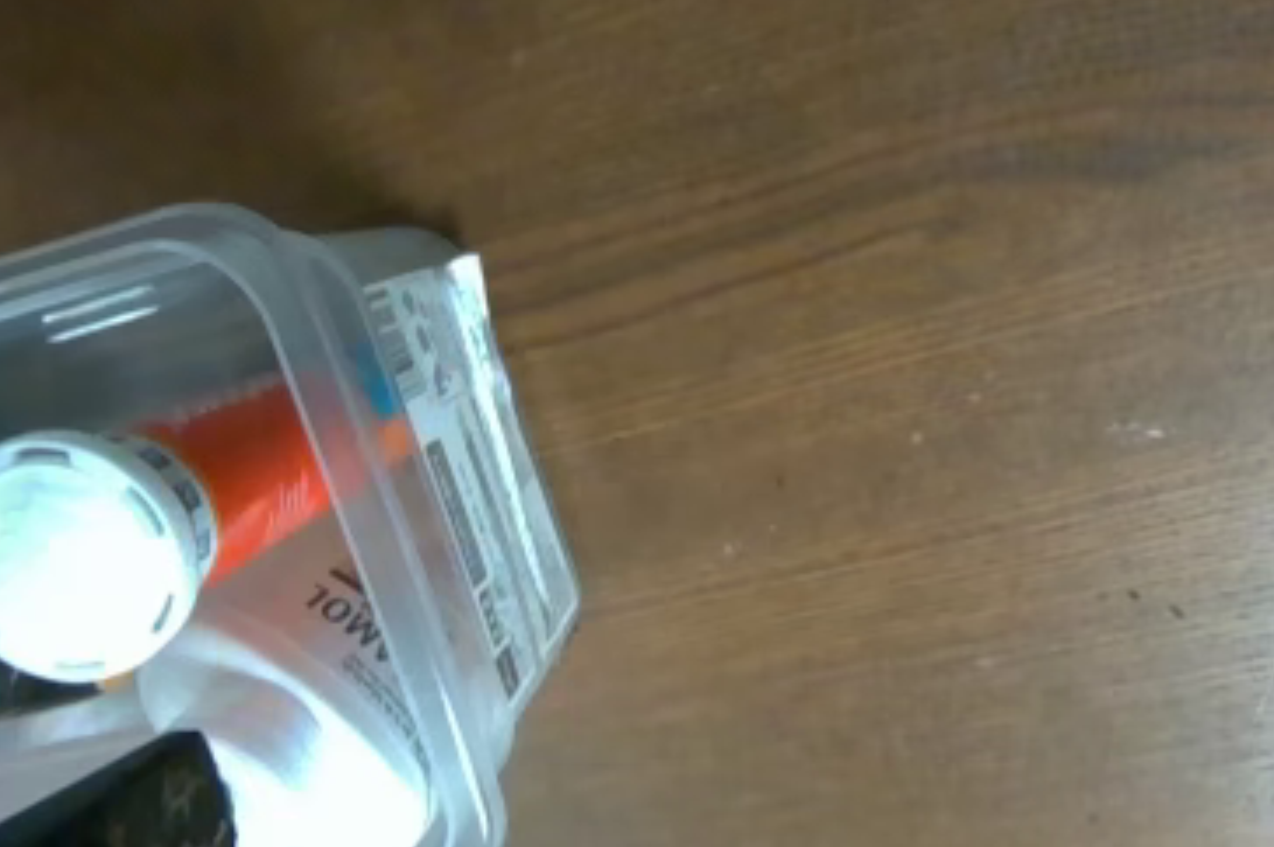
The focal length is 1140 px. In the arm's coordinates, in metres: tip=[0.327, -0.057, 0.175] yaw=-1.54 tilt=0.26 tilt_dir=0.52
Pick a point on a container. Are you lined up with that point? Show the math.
Container: pixel (477, 589)
Going straight down, the gripper lands at: (866, 374)
Error right in the picture ~ -0.074 m
Error up in the picture ~ -0.034 m
Picture right, in the arm's axes = (cos(yaw), sin(yaw)) = (cos(-1.54), sin(-1.54)) = (0.031, -1.000)
Picture up, in the arm's axes = (-sin(yaw), cos(yaw)) = (1.000, 0.031)
Move = error right * picture right + error up * picture up = -0.074 * (0.031, -1.000) + (-0.034) * (1.000, 0.031) = (-0.036, 0.073) m
Target = tip + move = (0.327, -0.057) + (-0.036, 0.073) = (0.291, 0.016) m
Distance to move = sqrt((-0.036)**2 + 0.073**2) = 0.081 m
Lined up (within 0.02 m)? 0.081 >= 0.02, so no
